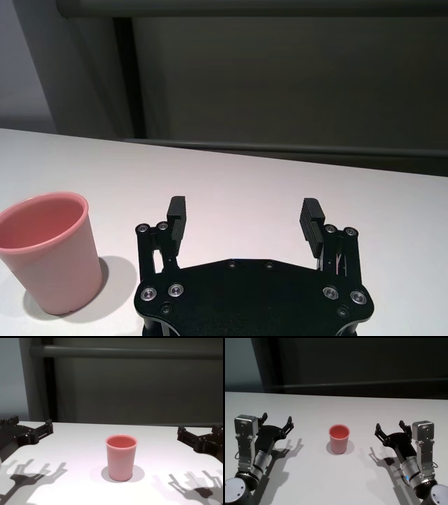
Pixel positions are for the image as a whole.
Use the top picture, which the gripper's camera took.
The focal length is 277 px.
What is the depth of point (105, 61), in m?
0.812
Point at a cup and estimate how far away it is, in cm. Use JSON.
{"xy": [48, 248], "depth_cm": 18.8}
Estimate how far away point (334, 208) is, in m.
0.348
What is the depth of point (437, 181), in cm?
39.8
